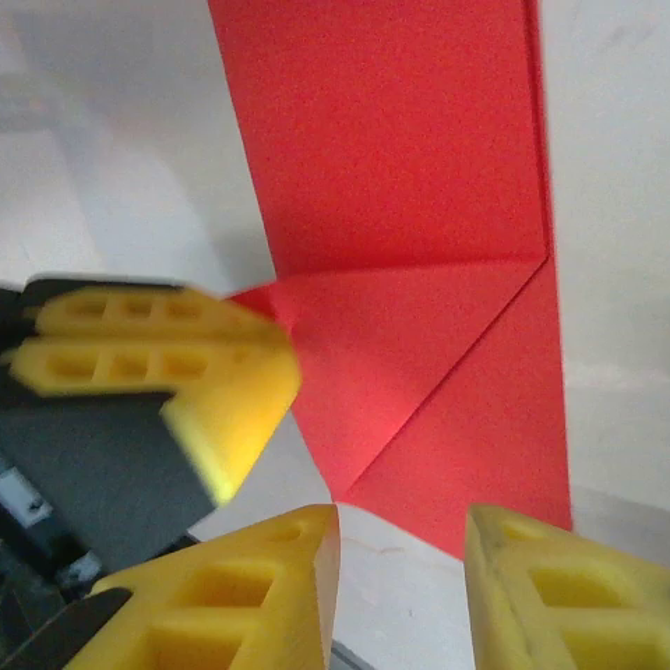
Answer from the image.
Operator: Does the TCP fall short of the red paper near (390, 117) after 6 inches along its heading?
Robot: no
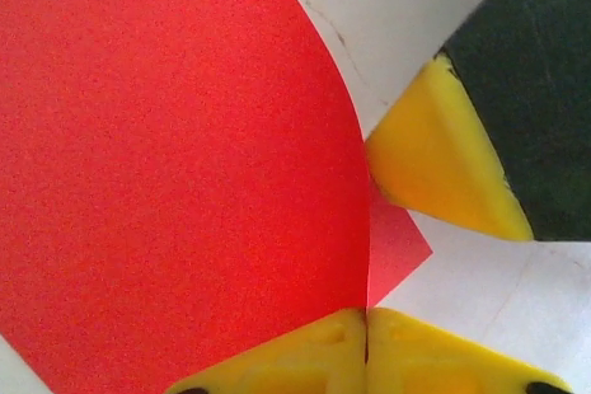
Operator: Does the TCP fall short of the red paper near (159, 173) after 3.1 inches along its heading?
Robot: no
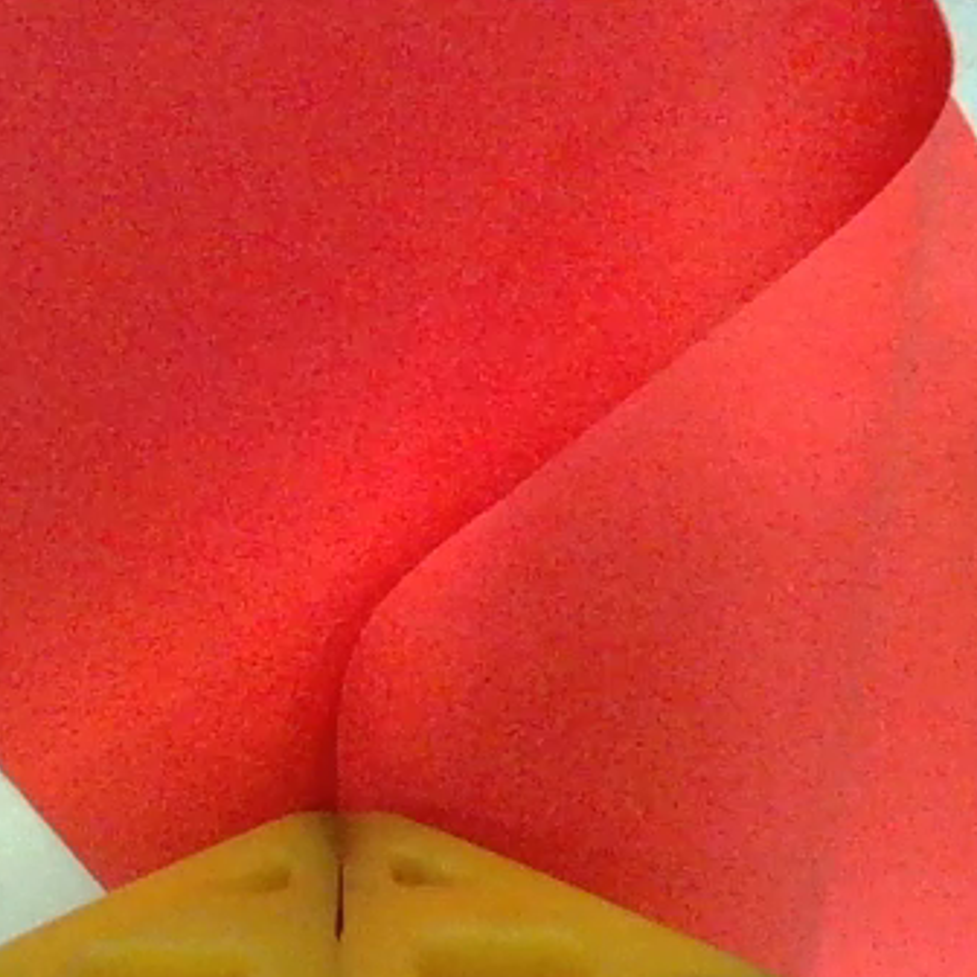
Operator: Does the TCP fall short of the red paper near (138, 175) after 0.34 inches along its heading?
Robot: yes
